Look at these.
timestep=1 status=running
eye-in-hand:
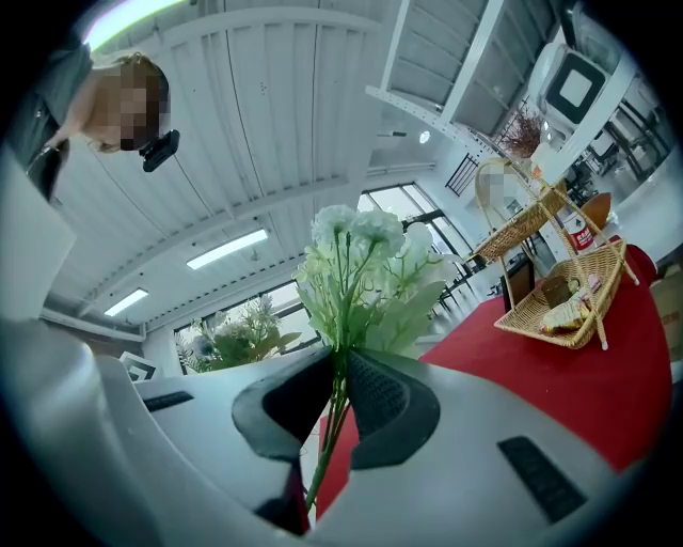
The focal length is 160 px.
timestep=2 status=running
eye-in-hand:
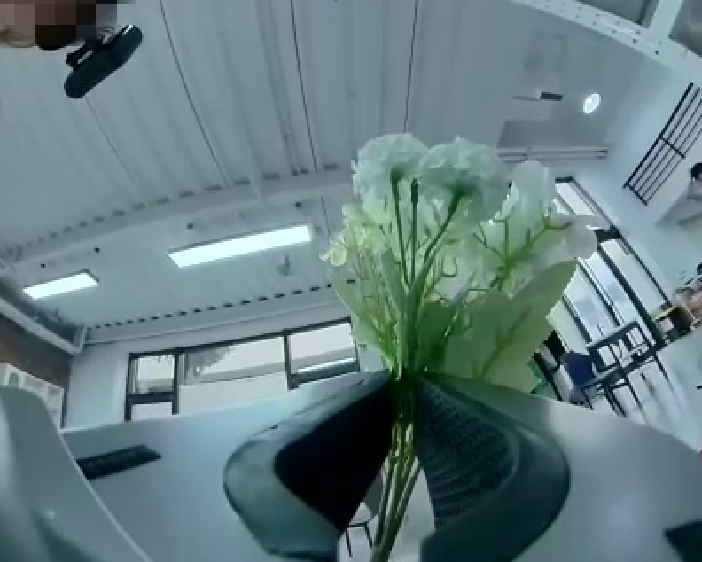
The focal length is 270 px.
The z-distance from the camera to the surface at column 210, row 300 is 3.5 m.
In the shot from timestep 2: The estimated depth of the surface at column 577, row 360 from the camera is 2.3 m.
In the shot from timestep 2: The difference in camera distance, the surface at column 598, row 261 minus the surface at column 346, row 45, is 2.3 m.
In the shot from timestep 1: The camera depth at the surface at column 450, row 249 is 4.6 m.
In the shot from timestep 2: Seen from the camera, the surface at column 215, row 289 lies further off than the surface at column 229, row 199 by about 1.4 m.
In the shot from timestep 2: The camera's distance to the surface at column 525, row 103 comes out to 3.4 m.
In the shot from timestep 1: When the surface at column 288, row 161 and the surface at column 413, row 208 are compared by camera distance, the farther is the surface at column 413, row 208.
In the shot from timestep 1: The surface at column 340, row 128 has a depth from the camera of 1.6 m.
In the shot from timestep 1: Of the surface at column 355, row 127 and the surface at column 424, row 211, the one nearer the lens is the surface at column 355, row 127.
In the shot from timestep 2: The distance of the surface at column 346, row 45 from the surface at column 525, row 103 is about 4.1 m.
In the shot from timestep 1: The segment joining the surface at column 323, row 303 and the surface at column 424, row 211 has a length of 6.2 m.
